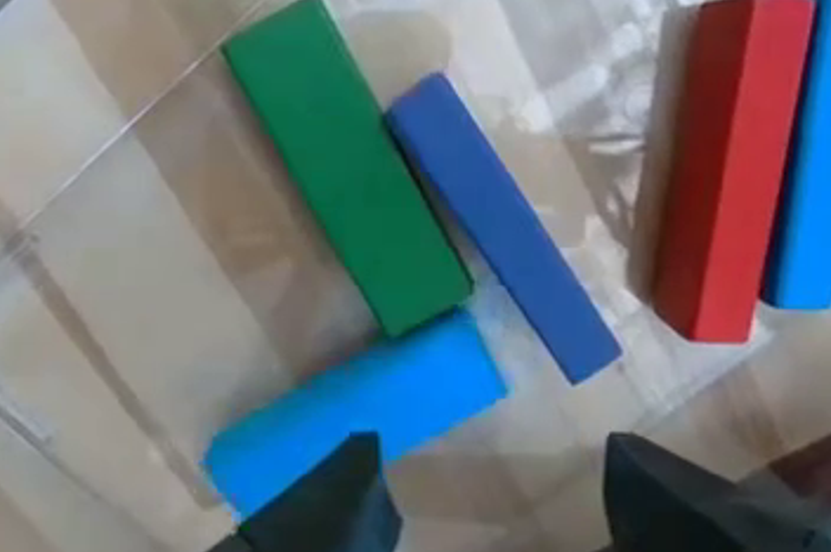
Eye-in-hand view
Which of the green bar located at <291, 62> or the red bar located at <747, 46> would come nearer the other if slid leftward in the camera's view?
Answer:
The red bar.
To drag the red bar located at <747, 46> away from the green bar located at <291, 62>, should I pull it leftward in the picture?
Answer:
No.
